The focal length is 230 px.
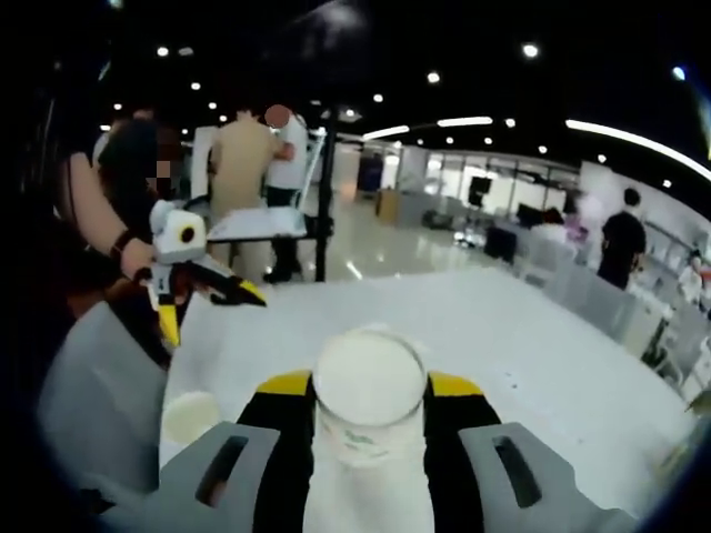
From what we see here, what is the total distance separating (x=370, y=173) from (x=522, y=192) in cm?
374.1

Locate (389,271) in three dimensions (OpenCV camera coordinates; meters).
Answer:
(0.267, 0.023, 2.984)

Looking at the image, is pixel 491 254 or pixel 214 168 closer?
pixel 214 168

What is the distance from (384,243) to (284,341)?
3675 millimetres

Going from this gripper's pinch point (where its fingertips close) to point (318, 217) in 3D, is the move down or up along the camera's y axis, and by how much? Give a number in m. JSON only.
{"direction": "up", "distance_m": 0.219}

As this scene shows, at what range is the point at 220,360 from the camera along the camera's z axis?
333mm

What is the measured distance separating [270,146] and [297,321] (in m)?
1.345

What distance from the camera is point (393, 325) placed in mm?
518

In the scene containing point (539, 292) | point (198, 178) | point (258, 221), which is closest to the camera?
point (258, 221)

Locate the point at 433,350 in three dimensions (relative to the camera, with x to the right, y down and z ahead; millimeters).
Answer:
(134, 166, 451)

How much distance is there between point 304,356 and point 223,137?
4.731 feet

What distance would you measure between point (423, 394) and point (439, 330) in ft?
1.505

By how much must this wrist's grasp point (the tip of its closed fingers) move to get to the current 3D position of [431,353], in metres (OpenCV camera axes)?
(0.116, 0.114, 0.315)

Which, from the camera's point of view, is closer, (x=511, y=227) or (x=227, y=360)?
(x=227, y=360)

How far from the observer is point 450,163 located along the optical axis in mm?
5002

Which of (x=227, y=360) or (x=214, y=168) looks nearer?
(x=227, y=360)

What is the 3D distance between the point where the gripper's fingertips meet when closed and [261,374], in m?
0.299

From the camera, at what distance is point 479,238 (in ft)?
15.350

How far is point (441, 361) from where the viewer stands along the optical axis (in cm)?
42.1

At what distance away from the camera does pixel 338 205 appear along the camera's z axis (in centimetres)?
581.7

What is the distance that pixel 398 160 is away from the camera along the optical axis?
528.7cm

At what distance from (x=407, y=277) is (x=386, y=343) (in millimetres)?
688

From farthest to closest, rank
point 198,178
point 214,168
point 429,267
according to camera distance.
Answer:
point 198,178
point 429,267
point 214,168

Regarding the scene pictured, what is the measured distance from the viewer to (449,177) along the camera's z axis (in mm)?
5080

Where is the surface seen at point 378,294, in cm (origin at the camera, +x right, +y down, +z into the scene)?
(2.7, 6.9, 64.4)

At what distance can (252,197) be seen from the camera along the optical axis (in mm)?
1359

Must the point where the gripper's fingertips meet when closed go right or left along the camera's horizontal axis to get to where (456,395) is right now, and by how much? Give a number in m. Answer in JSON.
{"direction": "right", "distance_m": 0.027}
